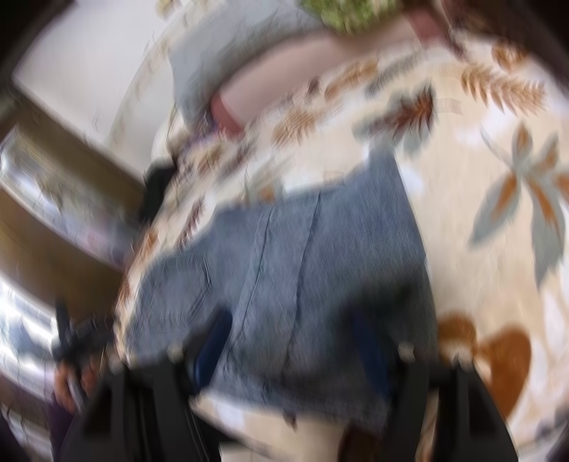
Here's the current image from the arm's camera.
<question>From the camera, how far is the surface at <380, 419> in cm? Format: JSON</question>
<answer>{"estimate_cm": 8.8}</answer>
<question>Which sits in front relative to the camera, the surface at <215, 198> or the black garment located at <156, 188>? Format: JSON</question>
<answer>{"estimate": "surface at <215, 198>"}</answer>
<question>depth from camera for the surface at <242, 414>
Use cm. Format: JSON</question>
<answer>{"estimate_cm": 16.6}</answer>
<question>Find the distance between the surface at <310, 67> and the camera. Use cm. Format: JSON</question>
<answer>{"estimate_cm": 43.9}</answer>
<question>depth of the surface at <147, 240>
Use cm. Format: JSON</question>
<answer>{"estimate_cm": 61.1}</answer>
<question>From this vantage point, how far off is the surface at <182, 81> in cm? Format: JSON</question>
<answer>{"estimate_cm": 51.9}</answer>
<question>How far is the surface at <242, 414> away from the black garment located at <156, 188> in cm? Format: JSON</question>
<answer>{"estimate_cm": 93.7}</answer>
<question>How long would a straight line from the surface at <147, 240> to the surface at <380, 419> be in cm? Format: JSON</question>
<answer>{"estimate_cm": 74.4}</answer>
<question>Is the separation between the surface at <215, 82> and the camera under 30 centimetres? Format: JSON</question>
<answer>{"estimate": false}</answer>
